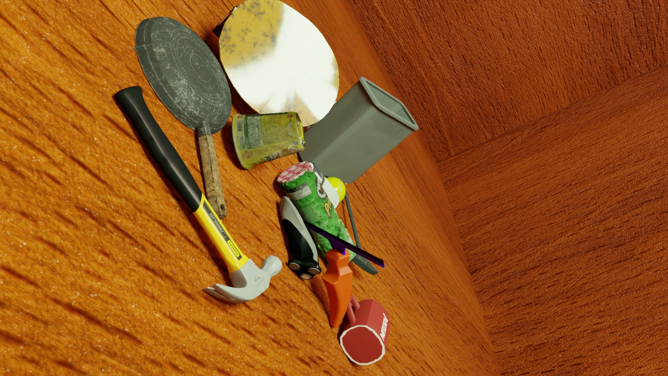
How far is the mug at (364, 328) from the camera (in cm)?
93.7
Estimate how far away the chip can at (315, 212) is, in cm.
95.4
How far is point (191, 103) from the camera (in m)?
0.72
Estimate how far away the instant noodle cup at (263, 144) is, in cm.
82.9
